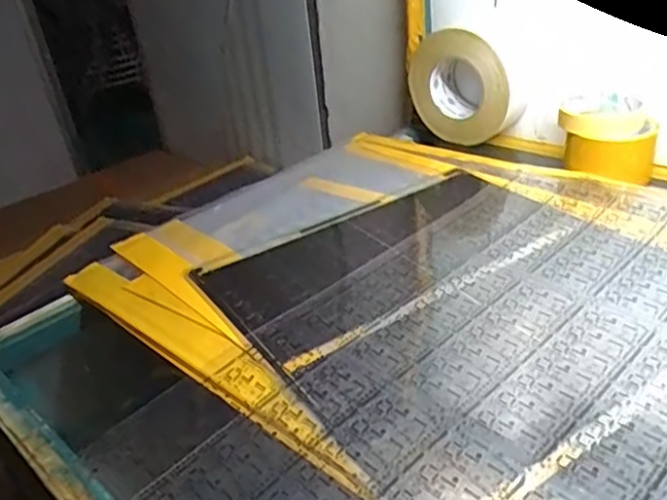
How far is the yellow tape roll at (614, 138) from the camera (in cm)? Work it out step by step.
Edge pixels: (558, 124), (659, 124)
Physical size: about 10.7 cm
Size in the image = 659 - 558 = 101 px
Focal length: about 620 px
Distance = focal length * physical size / size in the image = 620 * 10.7 / 101 = 65.7 cm
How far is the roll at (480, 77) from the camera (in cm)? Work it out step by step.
Edge pixels: (427, 35), (490, 139)
Physical size: about 15.3 cm
Size in the image = sqrt((490 - 427)^2 + (139 - 35)^2) = 122 px
Distance = focal length * physical size / size in the image = 620 * 15.3 / 122 = 77.8 cm
